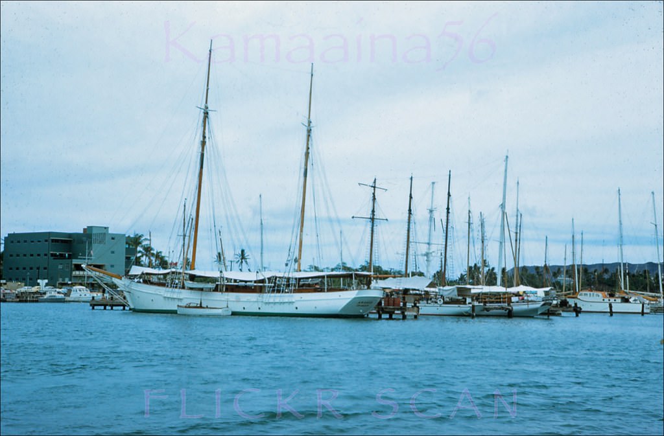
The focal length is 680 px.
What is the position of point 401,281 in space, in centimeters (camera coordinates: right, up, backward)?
(727, -663, -7044)

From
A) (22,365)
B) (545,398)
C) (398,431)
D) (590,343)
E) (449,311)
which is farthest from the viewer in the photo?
(449,311)

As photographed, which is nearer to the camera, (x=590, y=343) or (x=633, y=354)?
(x=633, y=354)

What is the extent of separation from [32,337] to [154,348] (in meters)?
11.3

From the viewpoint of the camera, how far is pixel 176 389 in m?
22.1

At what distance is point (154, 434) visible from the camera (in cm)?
1592

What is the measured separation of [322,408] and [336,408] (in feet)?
1.32

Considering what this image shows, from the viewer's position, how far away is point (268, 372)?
87.8ft

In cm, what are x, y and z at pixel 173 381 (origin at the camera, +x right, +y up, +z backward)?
(-561, -578, -2389)

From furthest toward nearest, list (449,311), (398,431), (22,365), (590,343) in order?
(449,311), (590,343), (22,365), (398,431)

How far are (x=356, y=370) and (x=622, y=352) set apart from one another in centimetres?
2104

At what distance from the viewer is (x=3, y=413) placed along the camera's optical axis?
57.3 feet

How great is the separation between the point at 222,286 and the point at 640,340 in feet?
126

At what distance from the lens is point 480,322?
67625mm

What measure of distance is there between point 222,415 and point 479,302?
212 ft

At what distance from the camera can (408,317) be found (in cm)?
7300

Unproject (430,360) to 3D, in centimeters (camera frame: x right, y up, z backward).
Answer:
(477, -688, -3256)

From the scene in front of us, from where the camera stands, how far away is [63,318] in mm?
68938

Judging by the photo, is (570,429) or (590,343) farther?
(590,343)

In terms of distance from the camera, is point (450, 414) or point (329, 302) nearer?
point (450, 414)

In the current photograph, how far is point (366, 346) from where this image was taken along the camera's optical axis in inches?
1502

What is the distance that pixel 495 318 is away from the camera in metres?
75.9

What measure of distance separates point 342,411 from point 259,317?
1854 inches
